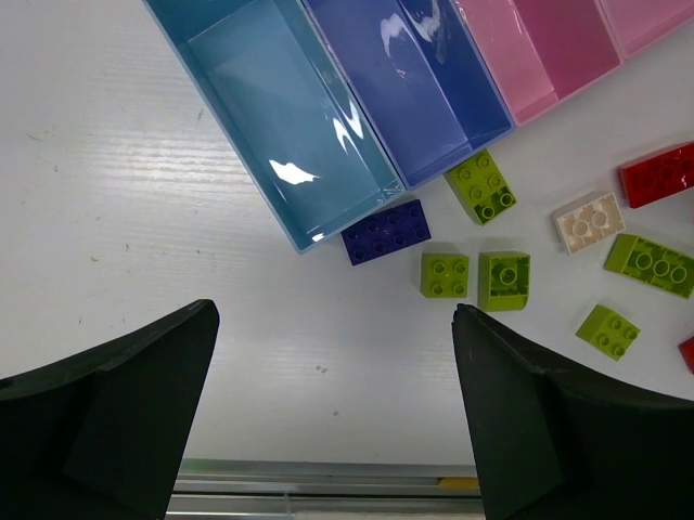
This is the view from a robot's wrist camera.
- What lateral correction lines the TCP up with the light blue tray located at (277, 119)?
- Left by 4.5cm.
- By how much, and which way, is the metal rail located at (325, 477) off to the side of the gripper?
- Left by 1.2cm.
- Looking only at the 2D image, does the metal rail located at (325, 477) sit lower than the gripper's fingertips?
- Yes.
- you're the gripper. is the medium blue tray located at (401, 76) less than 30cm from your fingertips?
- Yes.
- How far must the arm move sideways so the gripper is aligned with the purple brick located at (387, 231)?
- Right by 3.5cm.
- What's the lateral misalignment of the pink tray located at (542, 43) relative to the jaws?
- Right by 14.2cm.
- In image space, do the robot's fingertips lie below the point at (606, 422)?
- No.
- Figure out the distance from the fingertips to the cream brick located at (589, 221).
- Approximately 25.6cm.
